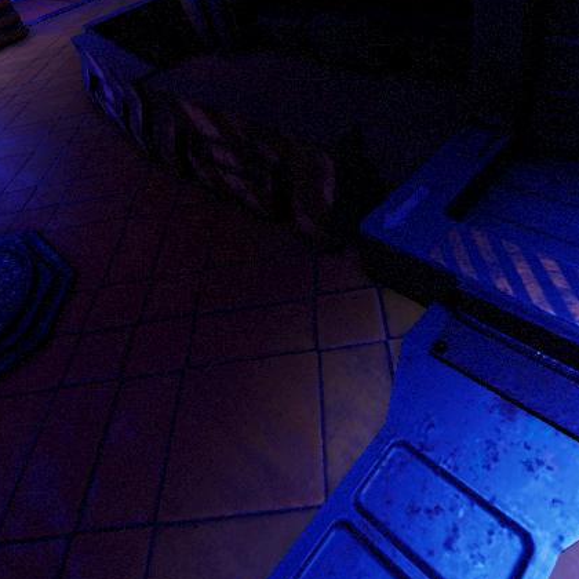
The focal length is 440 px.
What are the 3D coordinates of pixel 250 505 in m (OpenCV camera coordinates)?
(-0.19, 1.07, 2.37)

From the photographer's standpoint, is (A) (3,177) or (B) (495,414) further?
(A) (3,177)

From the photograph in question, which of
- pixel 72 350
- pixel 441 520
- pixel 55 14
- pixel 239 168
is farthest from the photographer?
pixel 55 14

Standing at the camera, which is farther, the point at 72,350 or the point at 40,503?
the point at 72,350

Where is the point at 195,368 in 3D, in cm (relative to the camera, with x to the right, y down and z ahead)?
(-60, 50, 300)

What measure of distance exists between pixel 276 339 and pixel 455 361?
116 centimetres

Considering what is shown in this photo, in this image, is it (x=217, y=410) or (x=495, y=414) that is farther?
(x=217, y=410)

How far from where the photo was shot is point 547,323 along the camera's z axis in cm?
212

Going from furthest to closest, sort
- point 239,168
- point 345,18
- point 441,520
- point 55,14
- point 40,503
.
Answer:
point 55,14 > point 345,18 > point 239,168 > point 40,503 > point 441,520

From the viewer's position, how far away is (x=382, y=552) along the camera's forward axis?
6.67 ft

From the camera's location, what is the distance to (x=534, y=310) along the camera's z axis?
2.16 metres

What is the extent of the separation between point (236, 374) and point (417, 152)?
260 cm

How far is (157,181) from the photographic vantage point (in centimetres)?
464

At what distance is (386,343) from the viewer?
2758mm

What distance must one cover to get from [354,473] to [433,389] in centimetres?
59

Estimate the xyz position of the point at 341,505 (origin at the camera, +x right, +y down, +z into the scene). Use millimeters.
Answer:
(256, 1008, 2190)

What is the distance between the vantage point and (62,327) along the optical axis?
354 centimetres

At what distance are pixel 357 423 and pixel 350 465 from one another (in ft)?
0.71

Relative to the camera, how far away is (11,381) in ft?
10.9

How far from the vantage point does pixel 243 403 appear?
275 centimetres

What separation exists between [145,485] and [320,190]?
6.84 feet

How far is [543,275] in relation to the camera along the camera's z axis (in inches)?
89.6

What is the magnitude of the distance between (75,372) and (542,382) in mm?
2922
